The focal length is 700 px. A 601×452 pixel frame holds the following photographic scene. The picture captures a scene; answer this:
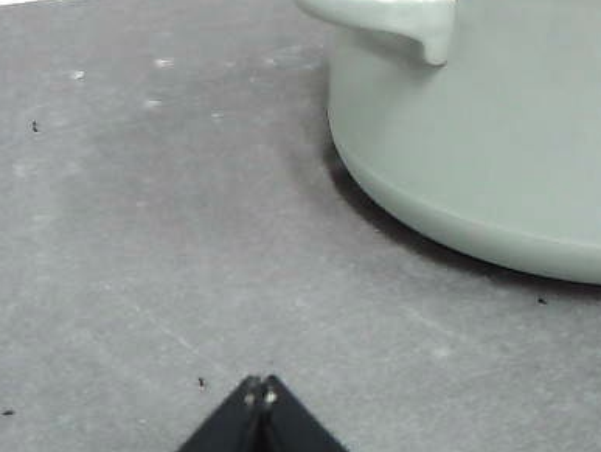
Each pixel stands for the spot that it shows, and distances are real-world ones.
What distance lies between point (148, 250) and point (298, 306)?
8.5 cm

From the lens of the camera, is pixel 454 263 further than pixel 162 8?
No

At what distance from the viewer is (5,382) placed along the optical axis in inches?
10.59

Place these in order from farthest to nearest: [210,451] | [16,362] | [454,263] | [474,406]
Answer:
[454,263] > [16,362] > [474,406] > [210,451]

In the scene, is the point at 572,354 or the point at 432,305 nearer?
the point at 572,354

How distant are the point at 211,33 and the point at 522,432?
43.1cm

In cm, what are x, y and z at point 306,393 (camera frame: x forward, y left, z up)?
(26.3, -0.2, -6.3)

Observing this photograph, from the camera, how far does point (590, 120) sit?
24.6cm

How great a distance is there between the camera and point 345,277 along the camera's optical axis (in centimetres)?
31.9

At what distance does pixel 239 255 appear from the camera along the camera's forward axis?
1.096ft

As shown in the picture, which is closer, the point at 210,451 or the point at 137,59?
the point at 210,451

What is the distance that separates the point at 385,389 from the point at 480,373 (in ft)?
0.122

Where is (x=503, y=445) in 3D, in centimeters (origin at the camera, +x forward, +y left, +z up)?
(24.4, -7.0, -7.5)

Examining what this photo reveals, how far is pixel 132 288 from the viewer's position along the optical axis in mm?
315

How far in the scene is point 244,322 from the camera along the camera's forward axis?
0.296 m

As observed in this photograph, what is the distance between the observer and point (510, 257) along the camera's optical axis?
29.0 cm

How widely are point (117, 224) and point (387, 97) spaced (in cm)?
15.6

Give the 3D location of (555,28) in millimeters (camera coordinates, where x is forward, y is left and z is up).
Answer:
(236, -82, 63)

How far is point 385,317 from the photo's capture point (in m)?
0.297

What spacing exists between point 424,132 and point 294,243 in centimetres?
9.1

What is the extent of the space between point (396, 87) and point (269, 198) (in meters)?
0.115

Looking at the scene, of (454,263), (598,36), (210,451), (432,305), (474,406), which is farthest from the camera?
(454,263)

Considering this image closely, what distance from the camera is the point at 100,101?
0.482m
